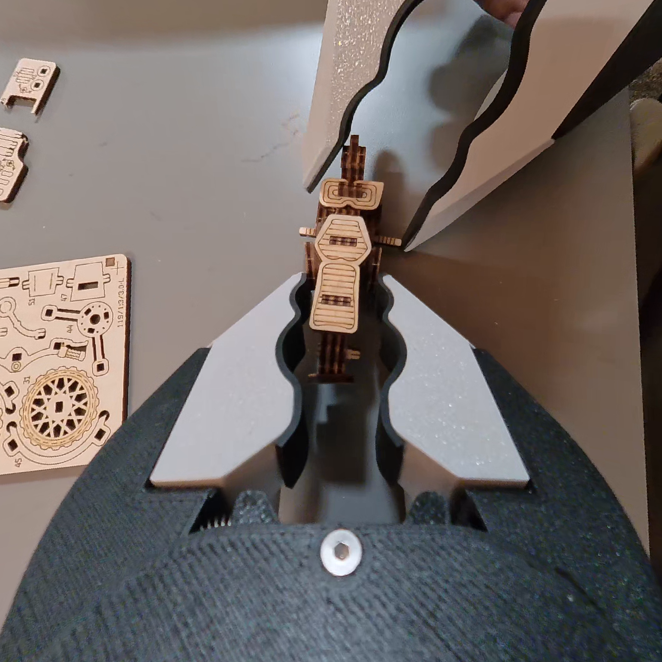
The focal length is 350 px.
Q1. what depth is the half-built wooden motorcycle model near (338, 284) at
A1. About 11.1 cm from the camera.

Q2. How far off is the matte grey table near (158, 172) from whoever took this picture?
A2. I'd say 17.3 cm.

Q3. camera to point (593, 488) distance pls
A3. Somewhere near 6.1 cm.

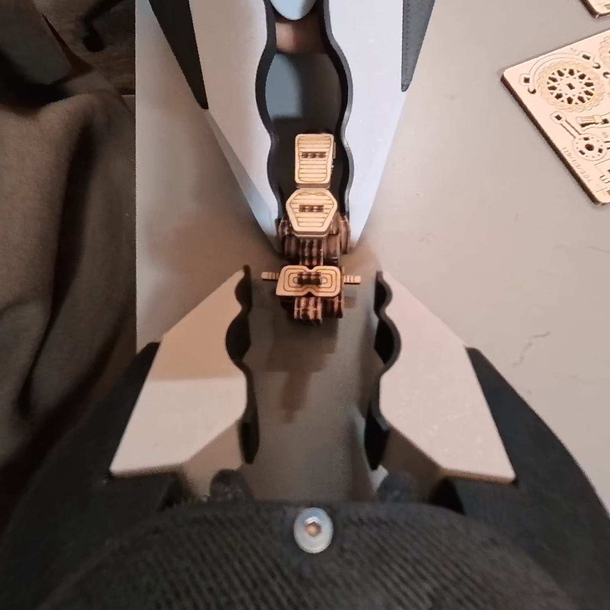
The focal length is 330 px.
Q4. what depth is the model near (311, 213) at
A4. About 12.4 cm from the camera.

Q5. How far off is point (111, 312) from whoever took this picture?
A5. I'd say 18.3 cm.

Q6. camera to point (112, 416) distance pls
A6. Somewhere near 7.3 cm.

